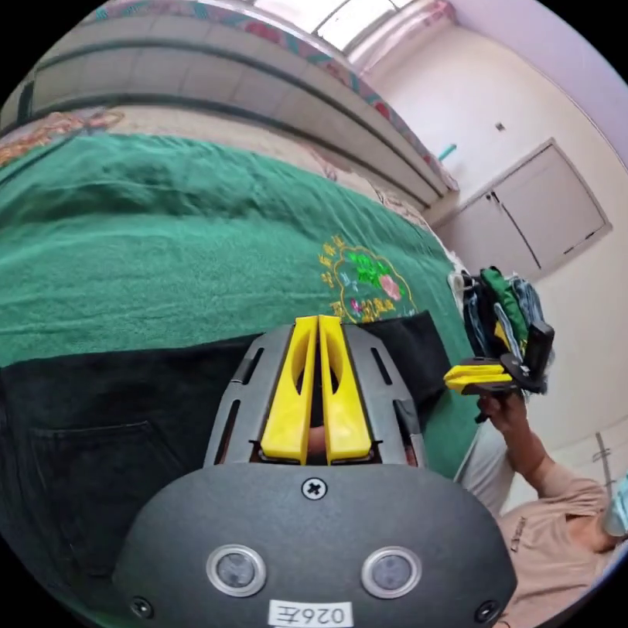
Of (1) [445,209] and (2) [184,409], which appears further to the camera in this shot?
(1) [445,209]

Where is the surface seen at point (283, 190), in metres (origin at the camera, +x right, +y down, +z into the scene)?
(-0.062, -0.245, 0.392)

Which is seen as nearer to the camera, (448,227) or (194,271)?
(194,271)

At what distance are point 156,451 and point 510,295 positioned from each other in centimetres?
98.3

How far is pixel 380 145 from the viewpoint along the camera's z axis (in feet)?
4.15

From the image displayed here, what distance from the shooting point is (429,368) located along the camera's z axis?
386 millimetres

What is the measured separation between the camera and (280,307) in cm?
28.0

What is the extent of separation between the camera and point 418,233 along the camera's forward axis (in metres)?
0.84

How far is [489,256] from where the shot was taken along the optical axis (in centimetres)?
195.8

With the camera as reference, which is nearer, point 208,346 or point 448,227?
point 208,346

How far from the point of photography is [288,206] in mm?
389

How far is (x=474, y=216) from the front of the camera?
6.506 feet

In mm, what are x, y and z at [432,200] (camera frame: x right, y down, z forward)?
(1455, -1417, 2241)

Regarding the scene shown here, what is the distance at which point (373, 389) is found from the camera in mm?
79

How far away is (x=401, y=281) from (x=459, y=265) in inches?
31.21

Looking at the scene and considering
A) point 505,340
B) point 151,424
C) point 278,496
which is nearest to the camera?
point 278,496

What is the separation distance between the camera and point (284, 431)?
66 millimetres

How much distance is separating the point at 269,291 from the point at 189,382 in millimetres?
151

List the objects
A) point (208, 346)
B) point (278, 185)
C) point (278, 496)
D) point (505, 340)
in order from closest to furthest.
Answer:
point (278, 496) < point (208, 346) < point (278, 185) < point (505, 340)

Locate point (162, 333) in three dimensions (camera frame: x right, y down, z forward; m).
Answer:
(-0.150, 0.018, 0.185)

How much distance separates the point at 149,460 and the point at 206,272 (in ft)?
0.68

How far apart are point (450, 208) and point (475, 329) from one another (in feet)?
7.32

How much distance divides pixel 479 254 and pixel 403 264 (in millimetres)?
2282
